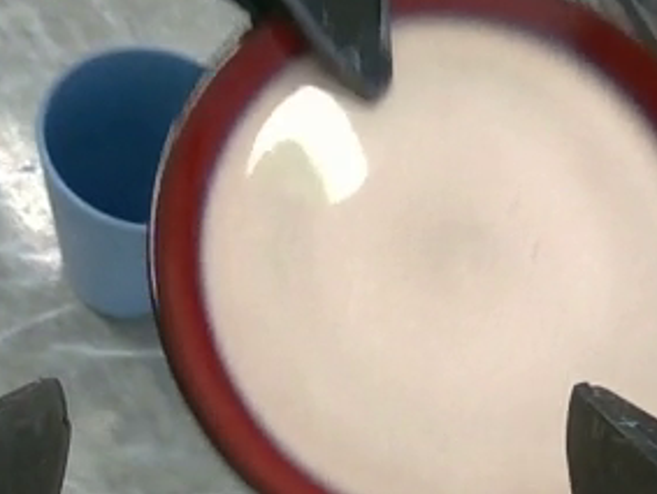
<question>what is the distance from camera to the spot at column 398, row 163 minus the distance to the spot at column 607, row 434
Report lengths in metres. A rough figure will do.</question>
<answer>approximately 0.18 metres</answer>
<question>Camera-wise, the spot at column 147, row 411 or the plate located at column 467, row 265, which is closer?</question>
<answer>the plate located at column 467, row 265</answer>
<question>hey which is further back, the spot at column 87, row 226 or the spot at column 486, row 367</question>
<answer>the spot at column 87, row 226</answer>
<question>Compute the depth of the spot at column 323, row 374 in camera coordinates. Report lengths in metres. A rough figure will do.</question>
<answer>approximately 0.28 metres</answer>
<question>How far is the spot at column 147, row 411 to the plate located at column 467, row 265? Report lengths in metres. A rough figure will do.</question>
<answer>approximately 0.22 metres</answer>
